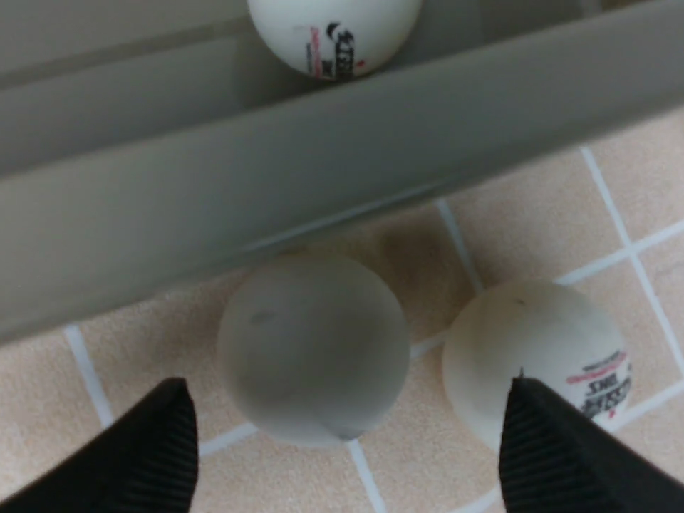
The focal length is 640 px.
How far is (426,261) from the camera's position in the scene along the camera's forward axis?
16.7 centimetres

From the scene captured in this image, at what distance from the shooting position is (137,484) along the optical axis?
8.7 cm

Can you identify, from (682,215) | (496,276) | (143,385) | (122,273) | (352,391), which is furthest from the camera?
(682,215)

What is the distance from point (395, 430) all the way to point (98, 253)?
0.111 metres

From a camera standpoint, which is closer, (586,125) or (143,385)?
(586,125)

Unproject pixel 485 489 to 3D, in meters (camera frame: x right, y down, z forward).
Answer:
(0.036, 0.058, 0.160)

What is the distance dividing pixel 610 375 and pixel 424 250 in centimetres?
5.5

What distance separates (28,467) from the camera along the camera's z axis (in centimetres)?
13.4

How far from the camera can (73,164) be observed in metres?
0.061

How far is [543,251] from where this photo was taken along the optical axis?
17.6 centimetres

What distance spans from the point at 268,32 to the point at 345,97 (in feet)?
0.270

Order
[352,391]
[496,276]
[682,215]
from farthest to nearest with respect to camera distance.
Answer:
[682,215] > [496,276] > [352,391]

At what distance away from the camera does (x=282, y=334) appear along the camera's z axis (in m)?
0.119

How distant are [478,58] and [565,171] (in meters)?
0.118

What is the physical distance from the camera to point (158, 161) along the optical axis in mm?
63

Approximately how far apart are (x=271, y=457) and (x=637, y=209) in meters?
0.124

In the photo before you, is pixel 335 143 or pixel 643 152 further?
pixel 643 152

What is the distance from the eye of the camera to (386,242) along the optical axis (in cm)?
16.4

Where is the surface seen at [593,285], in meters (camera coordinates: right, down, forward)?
(0.070, 0.008, 0.179)

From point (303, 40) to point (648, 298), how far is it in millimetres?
120

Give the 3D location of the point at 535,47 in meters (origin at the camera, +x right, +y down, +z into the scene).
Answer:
(0.023, -0.025, 0.078)

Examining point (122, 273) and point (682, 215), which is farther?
point (682, 215)

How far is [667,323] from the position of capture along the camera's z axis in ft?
0.601
